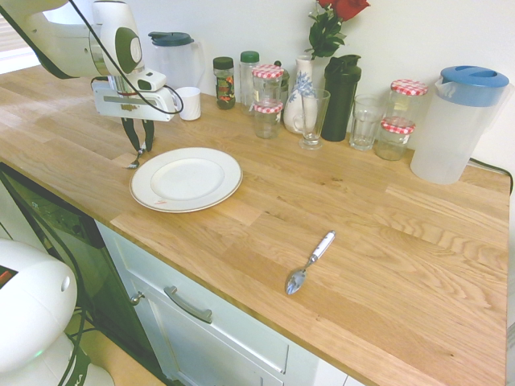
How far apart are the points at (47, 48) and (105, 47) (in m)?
0.098
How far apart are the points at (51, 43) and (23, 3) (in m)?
0.158
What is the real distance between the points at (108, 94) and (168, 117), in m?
0.156
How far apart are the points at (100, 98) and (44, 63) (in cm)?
18.6
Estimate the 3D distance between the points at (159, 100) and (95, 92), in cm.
17.2
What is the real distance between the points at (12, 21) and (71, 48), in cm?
10.5
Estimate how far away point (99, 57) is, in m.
0.599
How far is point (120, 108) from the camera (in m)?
0.786
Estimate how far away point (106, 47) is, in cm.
59.2
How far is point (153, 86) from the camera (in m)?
0.718
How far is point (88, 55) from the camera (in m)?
0.596
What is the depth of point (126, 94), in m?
0.746
